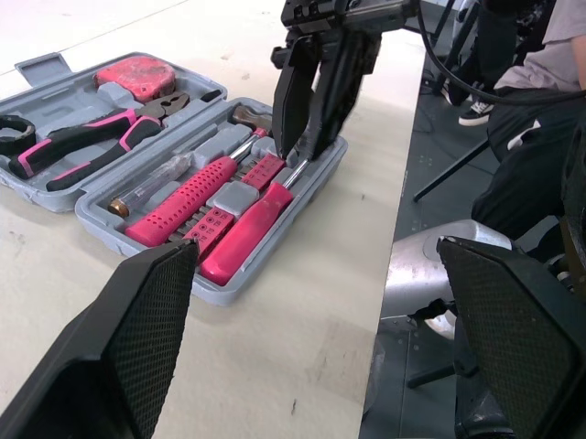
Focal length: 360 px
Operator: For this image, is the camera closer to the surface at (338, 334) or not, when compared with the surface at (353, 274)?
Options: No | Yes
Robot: Yes
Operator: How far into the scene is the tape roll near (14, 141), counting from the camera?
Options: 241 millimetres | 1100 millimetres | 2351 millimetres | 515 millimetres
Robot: 241 millimetres
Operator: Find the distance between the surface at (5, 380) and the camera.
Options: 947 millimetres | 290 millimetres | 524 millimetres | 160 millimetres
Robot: 160 millimetres
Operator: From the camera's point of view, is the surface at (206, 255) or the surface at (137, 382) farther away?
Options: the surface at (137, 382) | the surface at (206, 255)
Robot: the surface at (206, 255)
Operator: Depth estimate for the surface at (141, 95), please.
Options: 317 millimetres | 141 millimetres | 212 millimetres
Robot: 317 millimetres
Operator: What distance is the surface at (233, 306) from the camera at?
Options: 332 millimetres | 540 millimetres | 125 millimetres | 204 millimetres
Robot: 204 millimetres
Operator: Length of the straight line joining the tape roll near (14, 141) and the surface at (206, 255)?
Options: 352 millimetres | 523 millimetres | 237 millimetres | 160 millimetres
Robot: 160 millimetres
